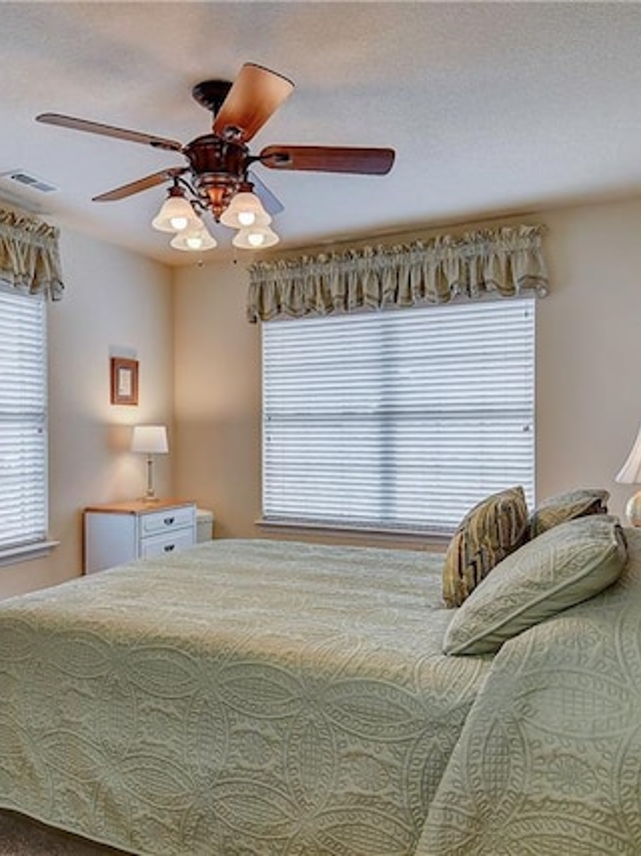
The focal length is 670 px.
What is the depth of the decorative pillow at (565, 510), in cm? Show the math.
Edge pixels: (530, 522), (609, 495)
Physical size ≈ 27.5 cm
Size in pixels = sqrt((609 - 530)^2 + (522 - 495)^2) = 83 px
Depth = focal length * physical size / size in pixels = 670 * 27.5 / 83 = 222.0 cm
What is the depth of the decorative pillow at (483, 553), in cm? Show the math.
Edge pixels: (441, 582), (526, 498)
Physical size ≈ 37.8 cm
Size in pixels = sqrt((526 - 441)^2 + (582 - 498)^2) = 120 px
Depth = focal length * physical size / size in pixels = 670 * 37.8 / 120 = 211.0 cm
